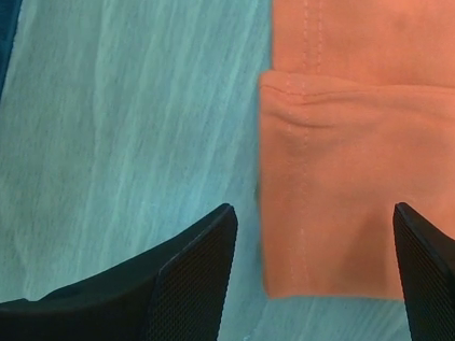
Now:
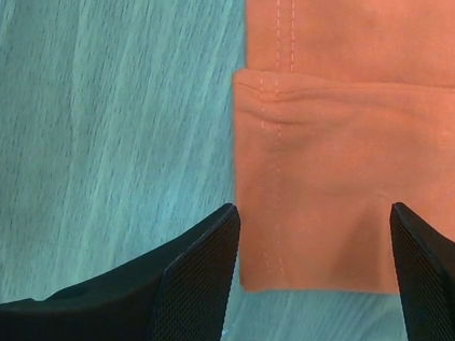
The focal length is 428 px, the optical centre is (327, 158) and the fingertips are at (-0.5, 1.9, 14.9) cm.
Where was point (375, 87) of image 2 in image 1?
[405, 90]
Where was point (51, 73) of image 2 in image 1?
[73, 74]
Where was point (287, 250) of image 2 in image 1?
[312, 256]
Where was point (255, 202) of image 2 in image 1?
[280, 206]
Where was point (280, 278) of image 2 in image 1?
[304, 284]
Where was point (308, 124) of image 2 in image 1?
[336, 127]
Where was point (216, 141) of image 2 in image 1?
[240, 144]
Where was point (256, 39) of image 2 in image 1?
[282, 40]
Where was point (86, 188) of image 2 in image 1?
[108, 191]
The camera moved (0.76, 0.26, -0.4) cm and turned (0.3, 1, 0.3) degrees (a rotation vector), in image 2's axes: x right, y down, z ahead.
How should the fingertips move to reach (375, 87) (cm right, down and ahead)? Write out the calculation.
Match in image 1: (405, 90)
Lens distortion: small
Corrected for the turn = (405, 90) rotated by (-0.3, -1, -0.3) degrees = (397, 92)
Shift in x = 397 - 375 = 22 px
Pixels from centre = 397 - 327 = 70 px
Depth = (focal length × move right - pixels from centre × move ahead) / shift = (428 × 0.76 - 70 × (-0.4)) / 22 = (325.28 - (-28)) / 22 = 353.28 / 22 = 16.1 cm
Right of the camera = (x - centre x) × depth / focal length = (375 - 327) × 16.1 / 428 = 1.8 cm
Down from the camera = (y - centre y) × depth / focal length = (87 - 158) × 16.1 / 428 = -2.7 cm
From the fingertips = (right, down, depth) - fingertips = (1.8, -2.7, 16.1) - (-0.5, 1.9, 14.9) = (2.3, -4.6, 1.2) cm
Is that point where the fingertips would close? no
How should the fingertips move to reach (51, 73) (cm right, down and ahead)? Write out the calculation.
Match in image 1: (73, 74)
Lens distortion: small, but there's too little parallax to triangulate reliably
Depth by eye ≈ 16.8 cm
Right of the camera ≈ -11.0 cm
Down from the camera ≈ -3.4 cm
From the fingertips = (right, down, depth) - fingertips = (-11.0, -3.4, 16.8) - (-0.5, 1.9, 14.9) = (-10.5, -5.3, 1.9) cm
Is that point where the fingertips would close? no
